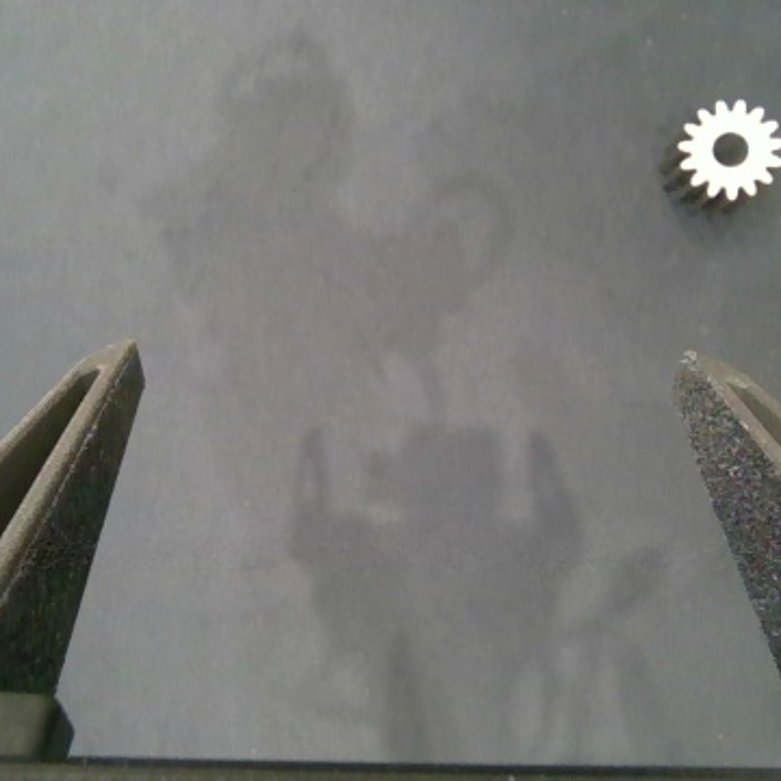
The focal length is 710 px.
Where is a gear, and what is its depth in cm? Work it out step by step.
Position in the image: (723, 163)
Edges: (705, 205), (750, 109)
Size in pixels = √((750 − 705)² + (205 − 109)²) = 106 px
Real size ≈ 4.3 cm
Distance from the camera = focal length × real size ÷ size in pixels = 710 × 4.3 ÷ 106 = 28.8 cm
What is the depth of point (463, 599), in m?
0.327
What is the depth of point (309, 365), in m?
0.335
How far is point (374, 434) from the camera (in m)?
0.332
